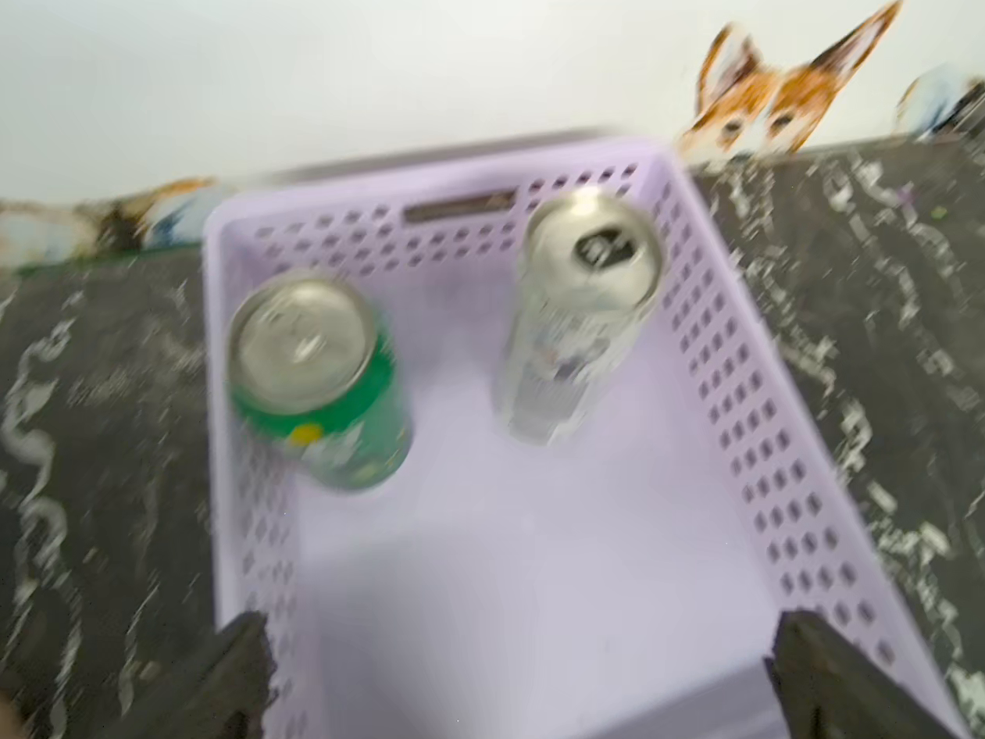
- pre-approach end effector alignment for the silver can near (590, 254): 2.2 cm to the right; 2.9 cm up.
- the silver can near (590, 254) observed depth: 19.1 cm.
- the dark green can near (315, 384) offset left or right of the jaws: 7.8 cm to the left.
